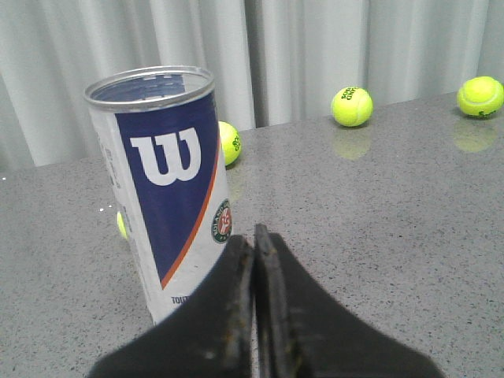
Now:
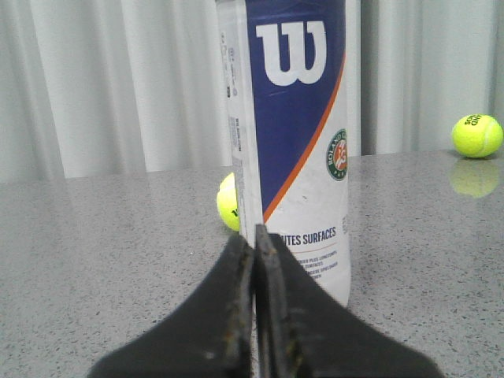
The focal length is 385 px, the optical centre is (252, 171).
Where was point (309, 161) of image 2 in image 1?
[196, 238]
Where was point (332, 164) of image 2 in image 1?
[218, 234]
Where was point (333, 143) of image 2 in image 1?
[216, 217]
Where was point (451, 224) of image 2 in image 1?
[327, 213]
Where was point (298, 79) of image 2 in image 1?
[177, 179]
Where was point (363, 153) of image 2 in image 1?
[257, 126]
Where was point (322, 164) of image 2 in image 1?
[208, 237]
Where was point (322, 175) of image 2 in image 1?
[209, 245]
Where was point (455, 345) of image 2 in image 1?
hidden
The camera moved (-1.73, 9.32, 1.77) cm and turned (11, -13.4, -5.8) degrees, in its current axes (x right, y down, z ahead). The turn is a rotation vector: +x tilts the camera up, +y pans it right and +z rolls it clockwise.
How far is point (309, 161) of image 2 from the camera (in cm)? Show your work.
Match in image 1: (196, 238)
Lens distortion: small
Corrected for the turn = (196, 238) rotated by (-11, 13.4, 5.8) degrees = (275, 315)
Shift in y = 315 - 161 = 154 px
Pixels from centre = 315 - 171 = 144 px
Depth = (focal length * move down - pixels from centre * move ahead) / shift = (385 * 9.32 - 144 * 1.77) / 154 = (3588.2 - 254.88) / 154 = 3333.32 / 154 = 21.6 cm
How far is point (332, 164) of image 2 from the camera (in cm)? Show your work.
Match in image 1: (218, 234)
Lens distortion: small
Corrected for the turn = (218, 234) rotated by (-11, 13.4, 5.8) degrees = (299, 315)
Shift in y = 315 - 164 = 151 px
Pixels from centre = 315 - 171 = 144 px
Depth = (focal length * move down - pixels from centre * move ahead) / shift = (385 * 9.32 - 144 * 1.77) / 151 = (3588.2 - 254.88) / 151 = 3333.32 / 151 = 22.1 cm
